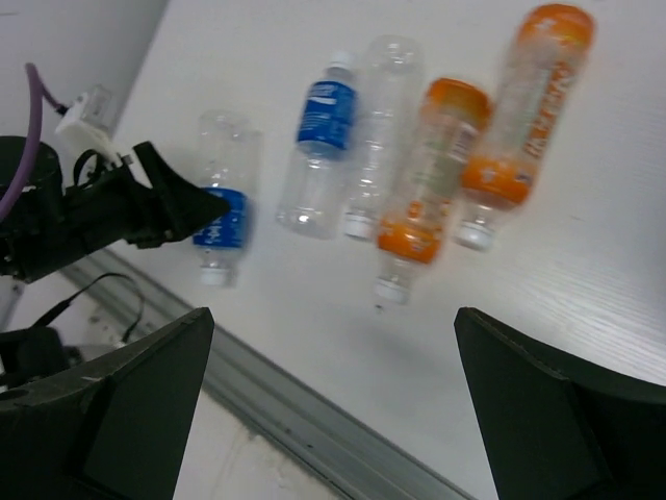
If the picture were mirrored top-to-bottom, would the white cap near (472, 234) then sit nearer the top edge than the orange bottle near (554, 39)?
yes
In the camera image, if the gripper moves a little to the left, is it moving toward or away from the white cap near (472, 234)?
away from
